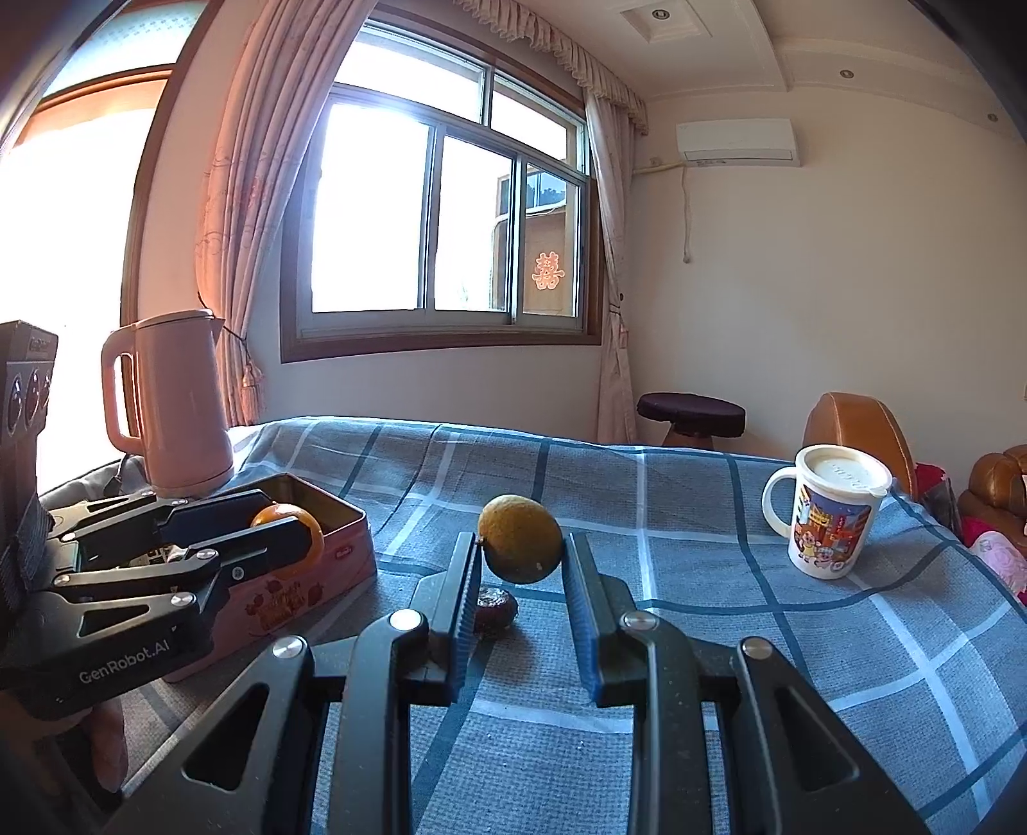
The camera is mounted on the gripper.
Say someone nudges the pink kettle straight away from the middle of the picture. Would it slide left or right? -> Left
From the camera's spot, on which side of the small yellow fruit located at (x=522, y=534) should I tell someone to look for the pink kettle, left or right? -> Left
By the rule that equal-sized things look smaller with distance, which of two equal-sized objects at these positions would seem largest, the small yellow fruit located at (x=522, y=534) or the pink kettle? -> The small yellow fruit
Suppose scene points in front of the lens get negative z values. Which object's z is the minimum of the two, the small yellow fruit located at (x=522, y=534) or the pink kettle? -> The pink kettle
